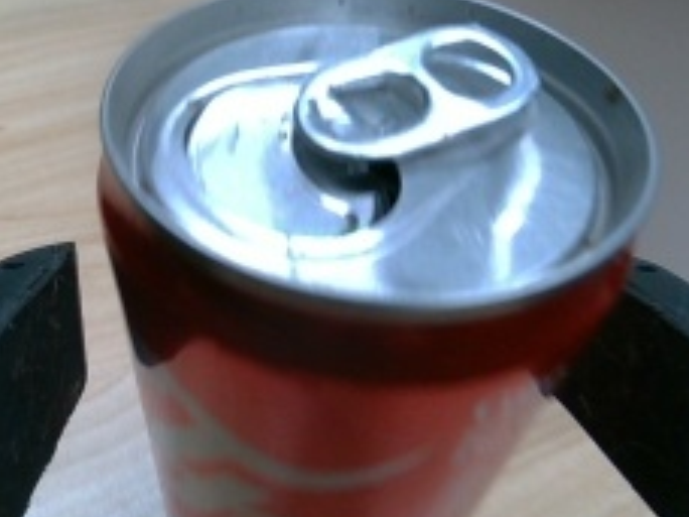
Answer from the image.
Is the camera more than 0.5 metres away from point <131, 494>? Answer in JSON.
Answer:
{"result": false}
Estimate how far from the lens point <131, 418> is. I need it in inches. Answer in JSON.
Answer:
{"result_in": 9.6}
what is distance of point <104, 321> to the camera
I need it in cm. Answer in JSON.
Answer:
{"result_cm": 27.5}
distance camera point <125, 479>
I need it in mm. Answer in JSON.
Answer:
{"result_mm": 224}
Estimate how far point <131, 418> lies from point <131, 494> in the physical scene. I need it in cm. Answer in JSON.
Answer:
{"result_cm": 3.2}
